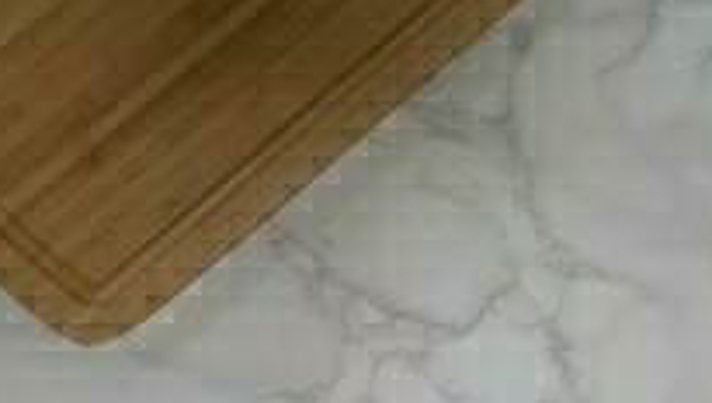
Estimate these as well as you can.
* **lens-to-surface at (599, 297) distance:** 18.2 in
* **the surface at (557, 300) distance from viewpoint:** 18.3 in
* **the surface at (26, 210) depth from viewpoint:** 17.7 in
